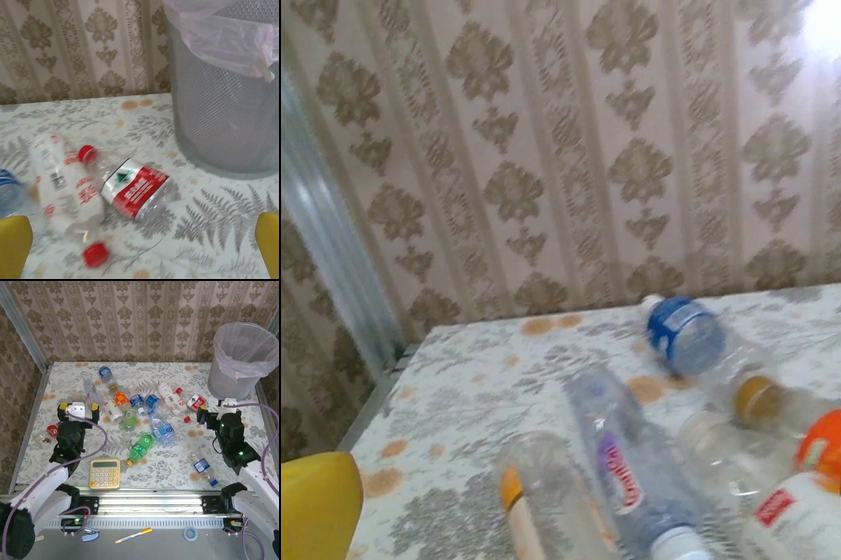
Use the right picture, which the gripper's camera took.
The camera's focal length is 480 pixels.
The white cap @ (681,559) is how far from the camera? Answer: 26.5 cm
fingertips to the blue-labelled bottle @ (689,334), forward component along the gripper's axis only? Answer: 29.6 cm
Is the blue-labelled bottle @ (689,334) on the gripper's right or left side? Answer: right
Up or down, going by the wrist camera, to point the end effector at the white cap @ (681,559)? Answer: down
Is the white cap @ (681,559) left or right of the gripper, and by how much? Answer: right 5.0 cm
